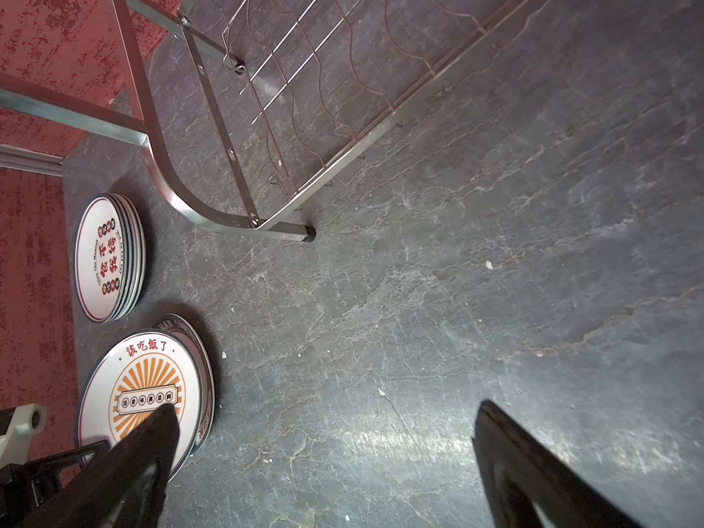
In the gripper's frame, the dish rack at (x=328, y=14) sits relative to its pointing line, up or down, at 153 millimetres up.
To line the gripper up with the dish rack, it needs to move 4 millimetres right.
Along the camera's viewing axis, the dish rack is 313 millimetres out.
